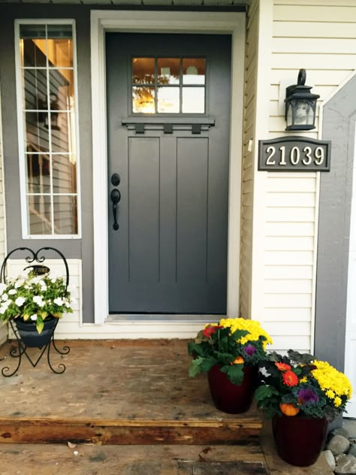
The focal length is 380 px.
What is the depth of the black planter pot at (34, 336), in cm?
240.2
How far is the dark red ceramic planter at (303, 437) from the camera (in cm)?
184.5
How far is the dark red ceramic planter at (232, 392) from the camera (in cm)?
205.9
